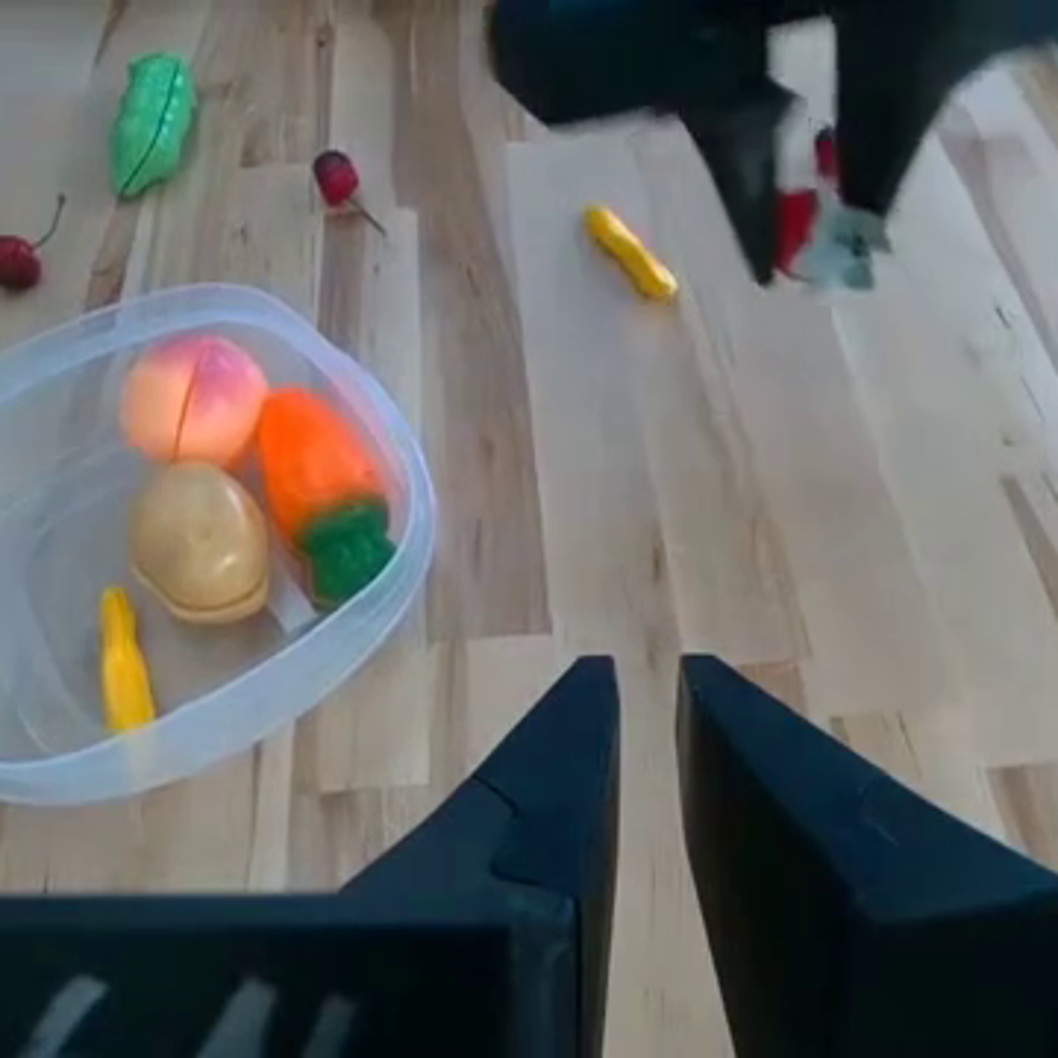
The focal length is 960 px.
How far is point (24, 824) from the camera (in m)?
0.295
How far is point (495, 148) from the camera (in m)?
0.480
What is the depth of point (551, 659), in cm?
32.8
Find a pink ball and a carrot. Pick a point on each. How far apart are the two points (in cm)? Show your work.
Pink ball: at (192, 395), depth: about 32.3 cm
Carrot: at (324, 486), depth: about 31.7 cm
Difference in the image plane: about 5.6 cm
Depth difference = 32.3 - 31.7 = 0.6 cm
Total distance = sqrt(difference in the image plane^2 + depth difference^2) = sqrt(5.6^2 + 0.6^2) = 5.6 cm
